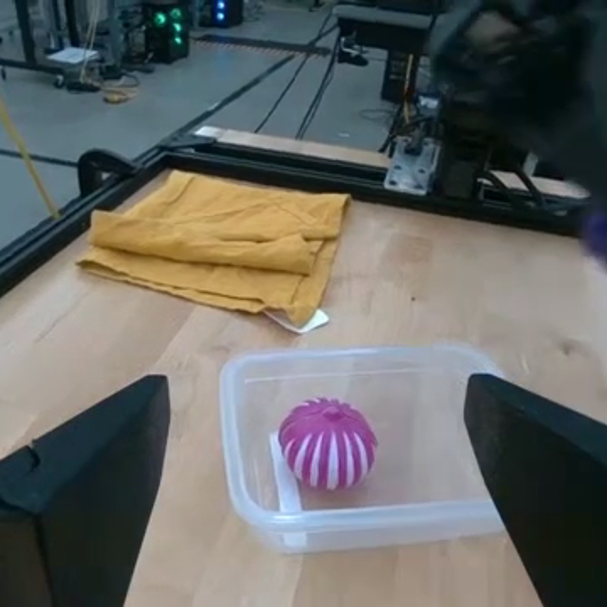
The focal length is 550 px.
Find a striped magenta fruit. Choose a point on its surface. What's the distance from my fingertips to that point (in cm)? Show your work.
Where the fingertips would meet: at (323, 404), depth ≈ 11.0 cm
Striped magenta fruit: at (326, 432), depth ≈ 30.6 cm
Forward = object depth - fingertip depth = 30.6 - 11.0 = 19.6 cm
Right of the fingertips ≈ 2.0 cm
Down from the fingertips ≈ 5.0 cm
Distance = √(forward² + right² + down²) = √(19.6² + 2.0² + 5.0²) = 20.3 cm
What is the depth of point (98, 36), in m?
4.519
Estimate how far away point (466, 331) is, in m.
0.462
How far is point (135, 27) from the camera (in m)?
4.764
